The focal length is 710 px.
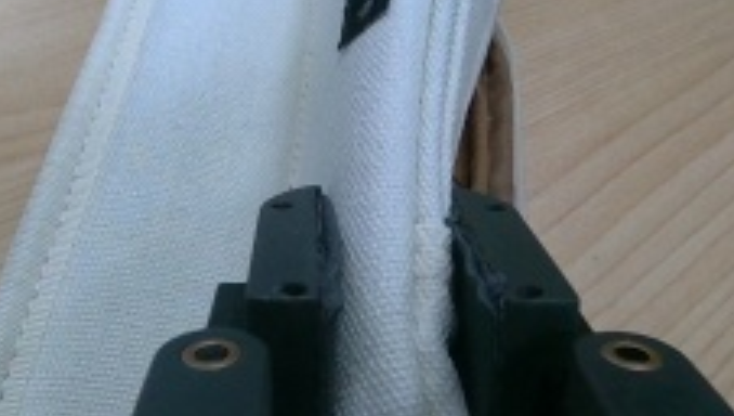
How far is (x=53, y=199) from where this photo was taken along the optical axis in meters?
0.170

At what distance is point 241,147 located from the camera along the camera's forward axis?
192mm

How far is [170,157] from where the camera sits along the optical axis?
185 mm

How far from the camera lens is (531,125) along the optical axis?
227 mm

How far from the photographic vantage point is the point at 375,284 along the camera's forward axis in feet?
0.322

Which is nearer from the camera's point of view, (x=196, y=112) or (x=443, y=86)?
(x=443, y=86)

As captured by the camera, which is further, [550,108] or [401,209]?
[550,108]

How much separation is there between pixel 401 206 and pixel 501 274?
2.3 cm

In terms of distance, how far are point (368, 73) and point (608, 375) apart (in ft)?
0.230

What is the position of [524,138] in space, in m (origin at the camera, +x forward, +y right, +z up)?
(0.223, 0.049, 0.021)

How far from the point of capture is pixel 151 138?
0.614 ft

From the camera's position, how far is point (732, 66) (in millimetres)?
273

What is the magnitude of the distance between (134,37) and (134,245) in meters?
0.070

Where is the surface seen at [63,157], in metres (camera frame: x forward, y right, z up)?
(0.177, -0.077, 0.013)

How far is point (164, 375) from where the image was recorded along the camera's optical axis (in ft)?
0.230

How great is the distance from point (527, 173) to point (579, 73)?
55 mm

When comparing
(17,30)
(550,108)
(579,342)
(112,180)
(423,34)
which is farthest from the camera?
(550,108)

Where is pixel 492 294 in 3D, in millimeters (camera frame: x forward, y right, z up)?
(85, 15, -10)

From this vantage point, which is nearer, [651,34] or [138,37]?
[138,37]

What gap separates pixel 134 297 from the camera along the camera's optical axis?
16.2cm

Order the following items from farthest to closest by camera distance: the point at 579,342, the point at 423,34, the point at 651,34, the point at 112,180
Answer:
the point at 651,34 > the point at 112,180 > the point at 423,34 > the point at 579,342

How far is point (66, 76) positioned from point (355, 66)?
10.3 centimetres

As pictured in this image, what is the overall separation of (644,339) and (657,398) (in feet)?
0.036
